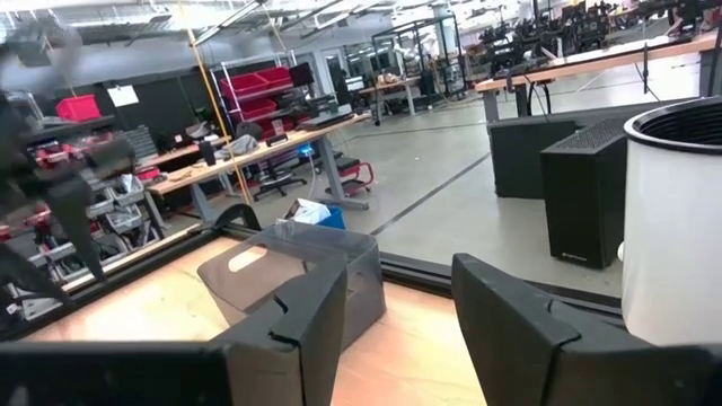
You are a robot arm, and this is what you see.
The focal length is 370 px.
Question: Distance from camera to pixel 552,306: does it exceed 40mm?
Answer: Yes

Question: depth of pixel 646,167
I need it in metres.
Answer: Maybe 0.127m.

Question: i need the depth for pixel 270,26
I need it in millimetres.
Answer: 5007mm, roughly.

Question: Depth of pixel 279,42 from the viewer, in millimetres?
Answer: 5079mm, roughly.

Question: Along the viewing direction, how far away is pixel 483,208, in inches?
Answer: Estimated at 100.7in.

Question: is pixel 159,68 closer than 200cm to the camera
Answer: No

